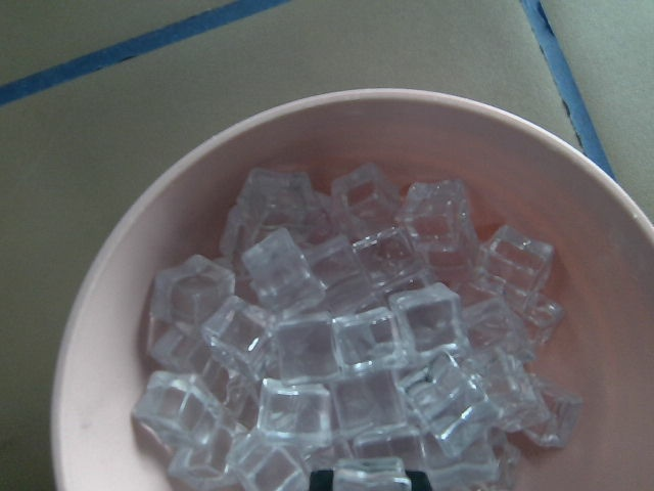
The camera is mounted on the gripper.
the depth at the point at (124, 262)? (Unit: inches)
6.0 inches
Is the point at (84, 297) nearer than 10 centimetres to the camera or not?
no
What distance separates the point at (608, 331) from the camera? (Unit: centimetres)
17.8 centimetres
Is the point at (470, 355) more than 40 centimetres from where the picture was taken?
no
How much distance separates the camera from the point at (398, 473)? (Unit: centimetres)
12.9 centimetres
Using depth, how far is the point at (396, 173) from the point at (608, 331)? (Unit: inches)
4.0 inches
